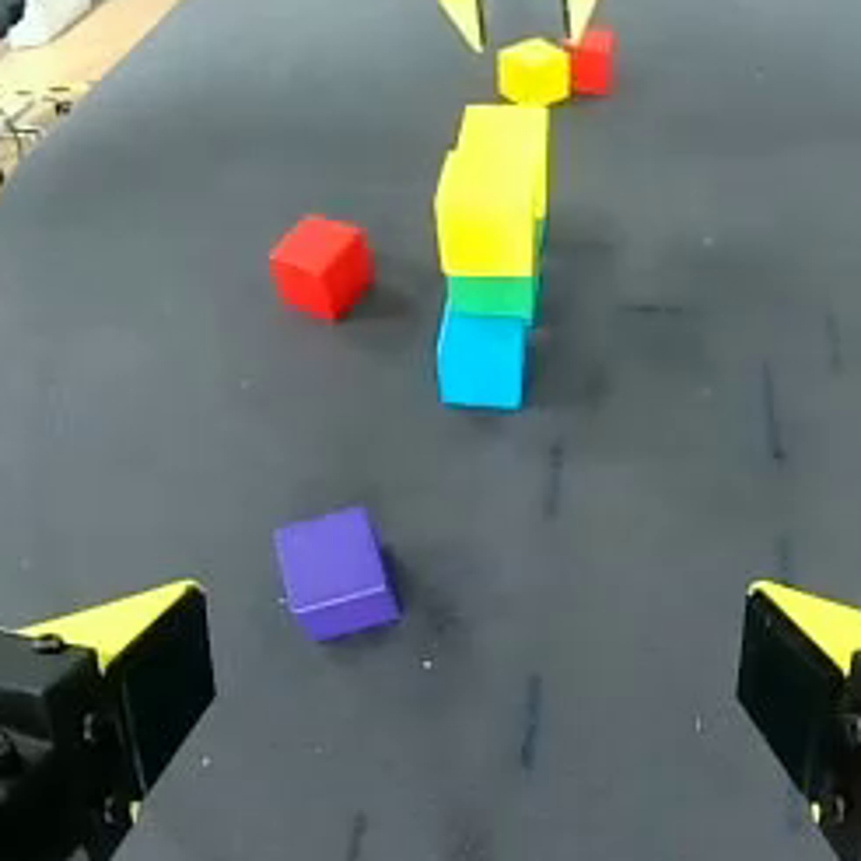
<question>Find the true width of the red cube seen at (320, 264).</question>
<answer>4.1 cm.</answer>
